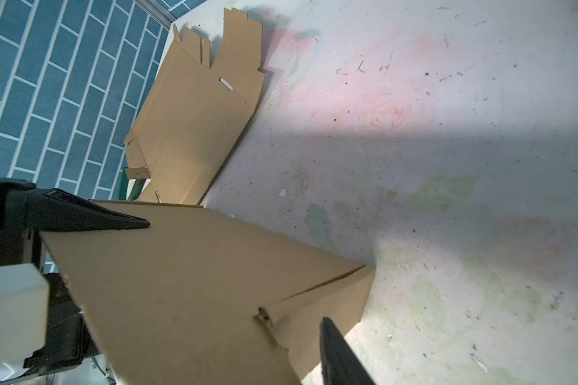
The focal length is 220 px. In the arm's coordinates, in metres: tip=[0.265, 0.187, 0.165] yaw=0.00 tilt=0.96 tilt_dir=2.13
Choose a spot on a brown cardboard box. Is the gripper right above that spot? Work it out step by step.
Brown cardboard box: at (180, 319)
Spot straight below the gripper: (269, 331)
Gap right in the image ≈ -0.019 m
Gap up in the image ≈ 0.006 m
Image right, in the arm's axes = (cos(yaw), sin(yaw)) = (cos(0.00), sin(0.00)) = (1.000, 0.000)
Image up, in the arm's axes = (-sin(yaw), cos(yaw)) = (0.000, 1.000)
Move = gap right × image right + gap up × image up = -0.019 × (1.000, 0.000) + 0.006 × (0.000, 1.000) = (-0.019, 0.006) m
Goal = tip + move = (0.265, 0.187) + (-0.019, 0.006) = (0.246, 0.193) m
Length of the move = √((-0.019)² + 0.006²) = 0.01992 m
Lined up (within 0.02 m)? 0.01992 < 0.02, so yes
